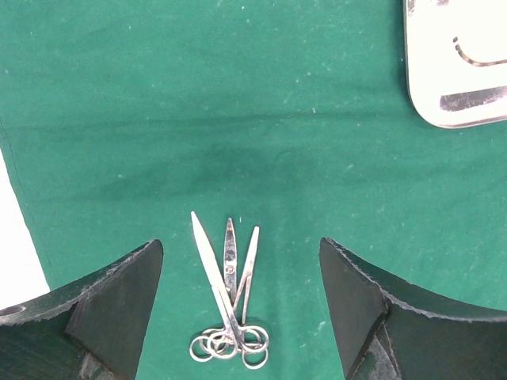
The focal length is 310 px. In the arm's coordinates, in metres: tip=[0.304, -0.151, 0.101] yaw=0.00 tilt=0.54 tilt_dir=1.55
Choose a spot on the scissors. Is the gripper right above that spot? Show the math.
Scissors: pixel (220, 340)
Spot straight below the gripper: (244, 190)
Offset right in the image ≈ -0.022 m
Offset up in the image ≈ -0.137 m
Image right, in the arm's axes = (cos(yaw), sin(yaw)) = (cos(0.00), sin(0.00)) = (1.000, 0.000)
Image up, in the arm's axes = (-sin(yaw), cos(yaw)) = (0.000, 1.000)
Move = offset right × image right + offset up × image up = -0.022 × (1.000, 0.000) + (-0.137) × (0.000, 1.000) = (-0.022, -0.137) m
New position = tip + move = (0.304, -0.151) + (-0.022, -0.137) = (0.282, -0.288) m
Length of the move = √((-0.022)² + (-0.137)²) = 0.139 m
Lined up (within 0.02 m)? 0.139 ≥ 0.02, so no
